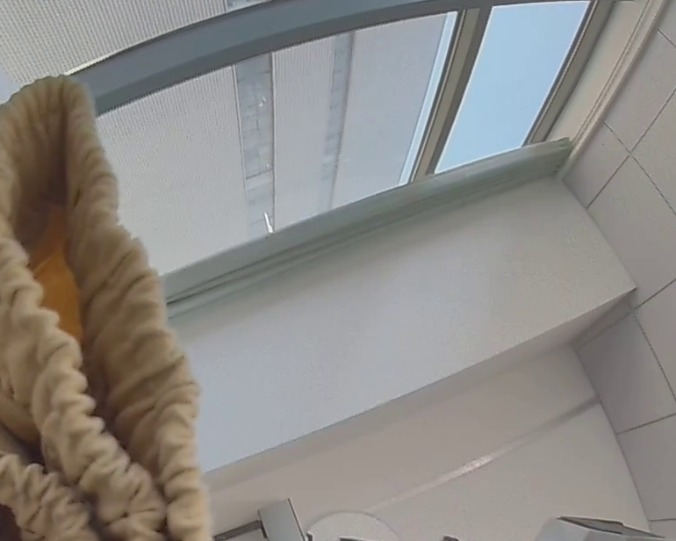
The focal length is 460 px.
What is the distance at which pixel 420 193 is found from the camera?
91.81 inches

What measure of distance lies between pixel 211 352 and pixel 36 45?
1.393 m

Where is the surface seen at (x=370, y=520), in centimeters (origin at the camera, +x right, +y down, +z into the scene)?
(26.9, 136.1, 242.4)

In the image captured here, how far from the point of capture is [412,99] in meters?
2.069

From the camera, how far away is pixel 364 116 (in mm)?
1988

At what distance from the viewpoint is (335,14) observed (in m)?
1.415

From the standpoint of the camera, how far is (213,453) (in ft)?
5.847

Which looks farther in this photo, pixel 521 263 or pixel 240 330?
pixel 521 263

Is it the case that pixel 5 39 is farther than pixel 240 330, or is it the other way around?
pixel 240 330

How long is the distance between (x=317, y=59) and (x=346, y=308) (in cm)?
105.6

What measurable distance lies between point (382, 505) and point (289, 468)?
1.926ft

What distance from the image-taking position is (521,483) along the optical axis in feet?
8.900

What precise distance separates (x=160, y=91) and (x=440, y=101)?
4.235 ft

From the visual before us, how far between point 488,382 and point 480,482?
593 mm

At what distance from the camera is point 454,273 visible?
2353 mm

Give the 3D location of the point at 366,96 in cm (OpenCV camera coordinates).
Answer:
(14.0, -68.3, 189.8)

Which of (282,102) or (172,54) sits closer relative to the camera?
(172,54)

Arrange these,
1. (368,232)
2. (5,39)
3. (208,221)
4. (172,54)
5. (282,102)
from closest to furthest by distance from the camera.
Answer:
(5,39)
(172,54)
(282,102)
(208,221)
(368,232)

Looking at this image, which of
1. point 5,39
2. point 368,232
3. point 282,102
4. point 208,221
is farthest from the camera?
point 368,232

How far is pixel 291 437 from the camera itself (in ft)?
6.214

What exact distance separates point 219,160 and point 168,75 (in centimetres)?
49.2

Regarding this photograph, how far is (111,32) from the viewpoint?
3.842 feet

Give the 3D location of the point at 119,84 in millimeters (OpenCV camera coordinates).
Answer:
(-563, -558, 1196)
